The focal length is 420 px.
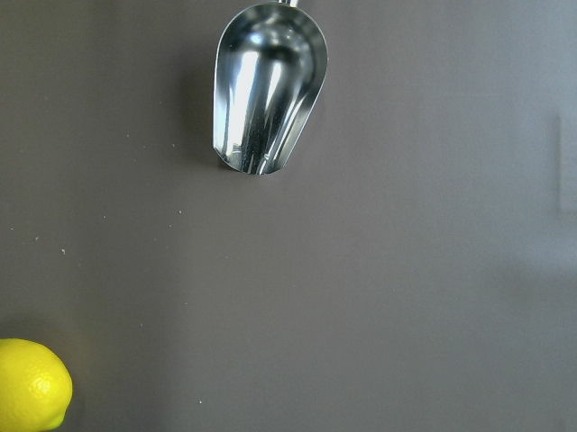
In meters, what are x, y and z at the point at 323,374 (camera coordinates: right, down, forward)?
(0.032, 0.153, 0.399)

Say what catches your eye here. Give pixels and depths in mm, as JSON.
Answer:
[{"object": "metal scoop", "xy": [266, 85], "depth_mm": 382}]

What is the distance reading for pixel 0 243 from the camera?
1.260ft

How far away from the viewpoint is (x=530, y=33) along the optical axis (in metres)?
0.42

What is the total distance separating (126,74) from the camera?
39.3 cm

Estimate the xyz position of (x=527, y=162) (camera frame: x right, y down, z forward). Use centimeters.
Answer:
(23.7, -5.2, 41.4)

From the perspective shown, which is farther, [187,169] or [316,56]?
[187,169]

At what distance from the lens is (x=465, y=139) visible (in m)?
0.41

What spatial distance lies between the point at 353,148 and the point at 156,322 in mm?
250

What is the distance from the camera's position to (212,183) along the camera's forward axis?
15.59 inches

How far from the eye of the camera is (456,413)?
1.331ft

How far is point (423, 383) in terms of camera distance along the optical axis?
40.4 cm

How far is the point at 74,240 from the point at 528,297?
1.448 feet

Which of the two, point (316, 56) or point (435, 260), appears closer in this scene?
point (316, 56)

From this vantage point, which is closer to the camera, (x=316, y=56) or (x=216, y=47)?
(x=316, y=56)

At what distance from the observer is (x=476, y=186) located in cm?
41.0

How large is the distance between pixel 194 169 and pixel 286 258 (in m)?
0.12

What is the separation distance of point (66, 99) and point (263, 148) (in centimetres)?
19.1
